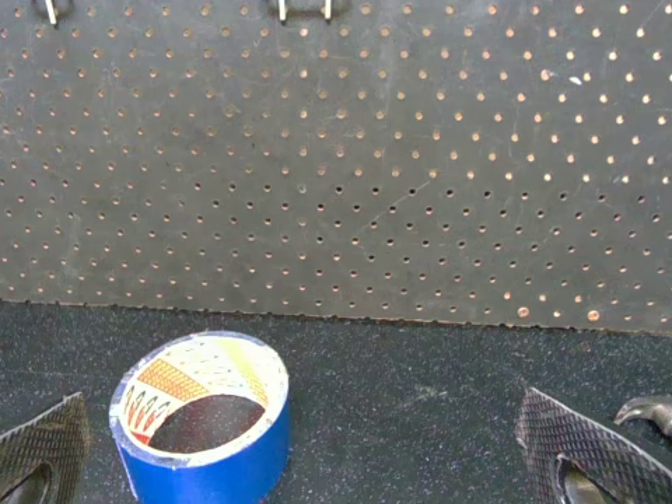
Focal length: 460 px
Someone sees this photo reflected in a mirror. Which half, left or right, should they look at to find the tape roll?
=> right
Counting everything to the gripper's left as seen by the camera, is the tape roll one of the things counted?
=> yes
